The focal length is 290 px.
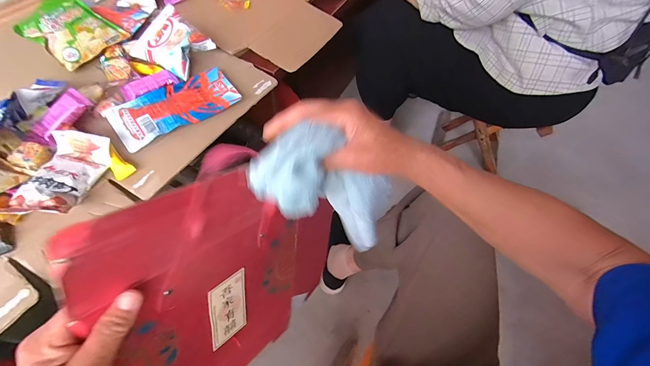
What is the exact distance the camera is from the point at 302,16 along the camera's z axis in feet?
2.35

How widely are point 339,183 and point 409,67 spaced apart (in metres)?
0.63

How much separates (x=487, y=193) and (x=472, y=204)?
1.8cm

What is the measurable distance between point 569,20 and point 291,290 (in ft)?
2.43

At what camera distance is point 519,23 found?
0.63 m

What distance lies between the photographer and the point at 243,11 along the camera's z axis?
67.4 cm

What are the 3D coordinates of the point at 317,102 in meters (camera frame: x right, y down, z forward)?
(-0.007, -0.080, 0.291)

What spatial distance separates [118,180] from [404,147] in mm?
410

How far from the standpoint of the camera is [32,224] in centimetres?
38.5

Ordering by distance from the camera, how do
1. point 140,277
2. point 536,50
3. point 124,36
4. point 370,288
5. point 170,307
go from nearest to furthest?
point 140,277 < point 170,307 < point 124,36 < point 536,50 < point 370,288

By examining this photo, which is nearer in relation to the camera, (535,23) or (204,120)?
(204,120)

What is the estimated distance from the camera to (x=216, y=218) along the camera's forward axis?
0.28 metres

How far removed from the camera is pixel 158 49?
51.7 centimetres

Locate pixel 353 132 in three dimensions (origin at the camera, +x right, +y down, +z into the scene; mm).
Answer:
(28, -49, 280)

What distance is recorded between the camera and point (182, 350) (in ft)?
1.01

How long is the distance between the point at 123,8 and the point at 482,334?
89.3 centimetres

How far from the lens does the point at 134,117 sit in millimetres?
466

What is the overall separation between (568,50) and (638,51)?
13.7 cm

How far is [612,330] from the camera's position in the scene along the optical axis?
0.23 m

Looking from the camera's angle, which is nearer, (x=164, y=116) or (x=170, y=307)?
(x=170, y=307)

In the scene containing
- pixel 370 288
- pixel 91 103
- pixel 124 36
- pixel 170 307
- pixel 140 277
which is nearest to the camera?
pixel 140 277

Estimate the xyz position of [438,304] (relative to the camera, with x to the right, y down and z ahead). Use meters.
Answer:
(0.170, 0.182, 0.434)
